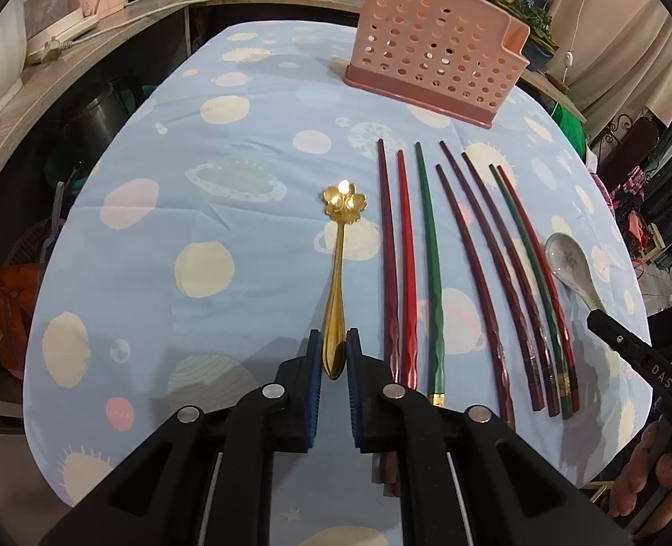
### Which object has the greater depth, the gold spoon at (x=338, y=283) or the spot at pixel (x=493, y=225)?
[A] the spot at pixel (x=493, y=225) [B] the gold spoon at (x=338, y=283)
[A] the spot at pixel (x=493, y=225)

### The tablecloth at (x=242, y=188) vs the spot at pixel (x=316, y=32), which is nearer the lens?
[A] the tablecloth at (x=242, y=188) [B] the spot at pixel (x=316, y=32)
[A] the tablecloth at (x=242, y=188)

### is the spot at pixel (x=306, y=279) more distant from the lens than the spot at pixel (x=361, y=132)
[A] Yes [B] No
[B] No

### Camera distance of the spot at pixel (x=154, y=233)?
[A] 68 millimetres [B] 145 millimetres
[B] 145 millimetres

### The spot at pixel (x=493, y=175) and the spot at pixel (x=565, y=341): which one is nearer to the camera?
[A] the spot at pixel (x=493, y=175) [B] the spot at pixel (x=565, y=341)
[B] the spot at pixel (x=565, y=341)

### distance from the spot at pixel (x=493, y=225) to the tablecloth at (x=242, y=188)?
[A] 839 millimetres [B] 400 millimetres [C] 191 millimetres
[C] 191 millimetres

### Compute the norm of the vector from the spot at pixel (x=154, y=233) to the gold spoon at (x=338, y=283).
[A] 20 millimetres [B] 36 millimetres [C] 116 millimetres [D] 65 millimetres
[C] 116 millimetres

